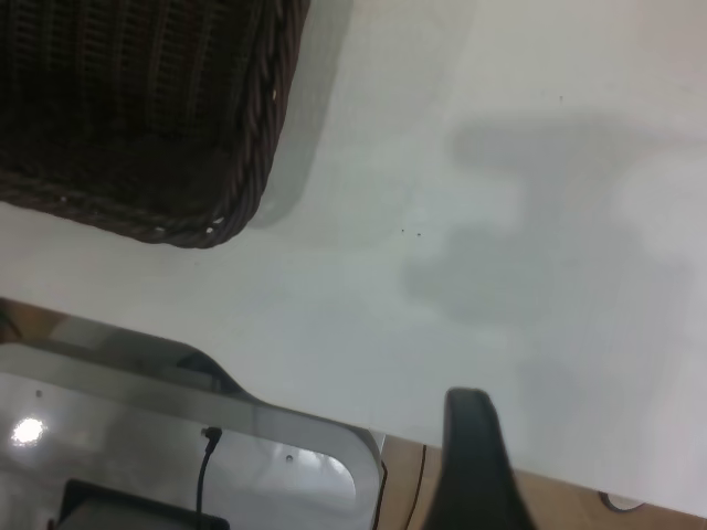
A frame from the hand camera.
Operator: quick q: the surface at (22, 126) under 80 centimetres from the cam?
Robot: Yes
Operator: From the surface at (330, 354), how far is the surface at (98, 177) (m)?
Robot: 0.172 metres
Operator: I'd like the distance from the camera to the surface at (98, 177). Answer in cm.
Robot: 33.4 centimetres
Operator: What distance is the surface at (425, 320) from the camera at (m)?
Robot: 0.408 metres
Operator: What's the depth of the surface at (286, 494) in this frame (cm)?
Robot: 77.1 centimetres
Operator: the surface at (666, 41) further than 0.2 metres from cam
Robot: Yes
